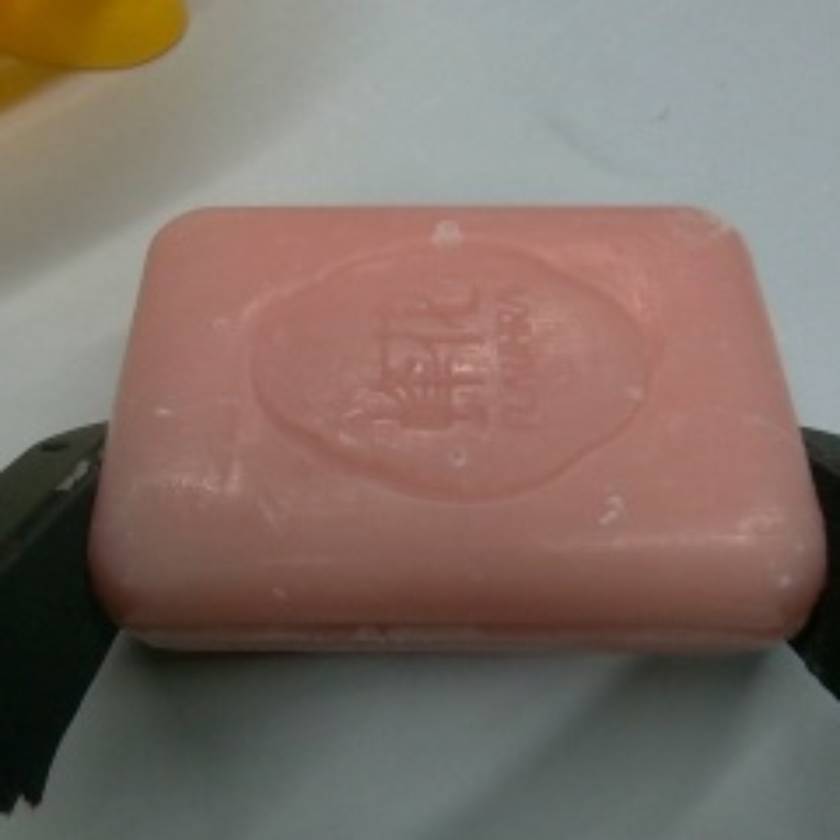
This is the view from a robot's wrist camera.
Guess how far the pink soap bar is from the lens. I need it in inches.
3.0

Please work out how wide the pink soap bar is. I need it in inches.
1.9

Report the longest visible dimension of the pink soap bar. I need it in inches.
2.7

